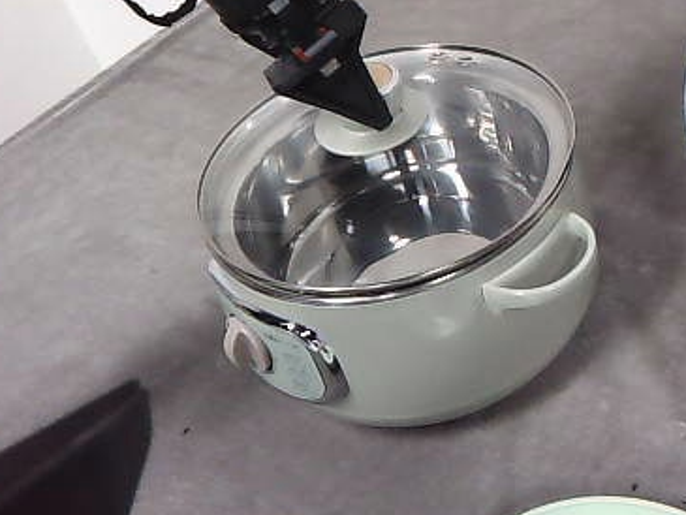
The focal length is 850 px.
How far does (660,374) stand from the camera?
1.704 feet

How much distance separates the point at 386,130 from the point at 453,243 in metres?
0.136

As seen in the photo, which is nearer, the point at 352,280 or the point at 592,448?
the point at 592,448

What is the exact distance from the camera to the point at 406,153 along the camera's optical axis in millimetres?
594

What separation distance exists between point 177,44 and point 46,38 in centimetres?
69.9

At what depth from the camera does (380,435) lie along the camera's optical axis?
55.0cm

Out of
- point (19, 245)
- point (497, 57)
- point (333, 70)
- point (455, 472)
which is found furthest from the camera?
point (19, 245)

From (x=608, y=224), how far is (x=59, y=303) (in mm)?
449

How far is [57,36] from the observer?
1.630 metres

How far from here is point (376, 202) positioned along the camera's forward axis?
60.9 centimetres

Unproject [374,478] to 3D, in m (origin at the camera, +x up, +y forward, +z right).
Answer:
(-0.134, 0.530, 0.020)

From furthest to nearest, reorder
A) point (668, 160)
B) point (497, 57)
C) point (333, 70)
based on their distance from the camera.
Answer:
1. point (668, 160)
2. point (497, 57)
3. point (333, 70)

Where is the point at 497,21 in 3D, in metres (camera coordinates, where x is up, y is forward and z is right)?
(0.249, 0.871, 0.161)

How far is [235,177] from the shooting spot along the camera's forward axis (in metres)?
0.567

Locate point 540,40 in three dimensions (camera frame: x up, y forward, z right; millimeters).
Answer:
(217, 822, 196)

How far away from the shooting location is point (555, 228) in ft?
1.541

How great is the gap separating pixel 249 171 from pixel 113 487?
46.5 centimetres

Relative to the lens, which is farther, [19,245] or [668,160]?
[19,245]

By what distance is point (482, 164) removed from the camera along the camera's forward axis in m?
0.579

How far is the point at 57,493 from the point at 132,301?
62.6 cm

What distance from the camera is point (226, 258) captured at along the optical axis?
20.10 inches

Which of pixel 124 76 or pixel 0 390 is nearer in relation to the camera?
pixel 0 390

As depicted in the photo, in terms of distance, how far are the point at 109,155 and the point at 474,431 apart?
519 millimetres
